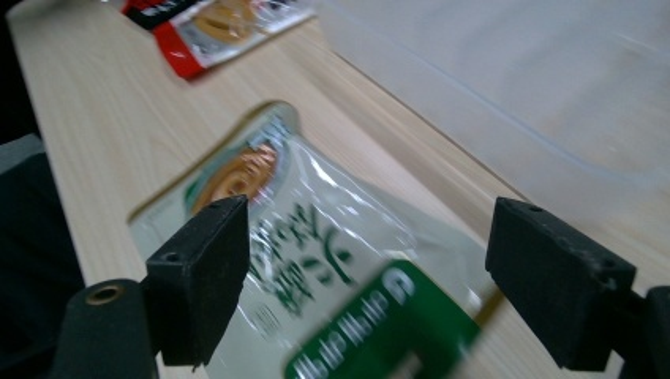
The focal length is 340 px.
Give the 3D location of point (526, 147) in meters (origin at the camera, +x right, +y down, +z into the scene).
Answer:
(0.100, -0.022, 0.178)

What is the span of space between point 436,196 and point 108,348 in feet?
0.510

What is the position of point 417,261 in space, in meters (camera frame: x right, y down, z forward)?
(0.038, 0.033, 0.156)

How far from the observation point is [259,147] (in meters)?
0.192

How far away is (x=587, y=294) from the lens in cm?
6.5

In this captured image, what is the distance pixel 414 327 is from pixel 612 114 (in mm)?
156

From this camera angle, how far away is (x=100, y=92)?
0.943ft

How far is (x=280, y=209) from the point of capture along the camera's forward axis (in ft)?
0.579

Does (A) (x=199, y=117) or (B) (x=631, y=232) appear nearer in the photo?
(B) (x=631, y=232)

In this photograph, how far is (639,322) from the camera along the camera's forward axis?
6.0 centimetres

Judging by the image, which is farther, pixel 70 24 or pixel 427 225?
pixel 70 24

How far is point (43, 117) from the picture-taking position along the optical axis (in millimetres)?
284

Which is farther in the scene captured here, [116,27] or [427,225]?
[116,27]

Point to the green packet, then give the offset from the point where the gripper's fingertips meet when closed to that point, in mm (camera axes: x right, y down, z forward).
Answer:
(261, 190), offset (-47, -6, 70)

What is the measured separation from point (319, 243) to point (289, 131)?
6.6 centimetres

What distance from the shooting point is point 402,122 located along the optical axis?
0.680 feet

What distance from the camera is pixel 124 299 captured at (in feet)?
0.197

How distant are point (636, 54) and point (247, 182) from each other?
0.235 meters
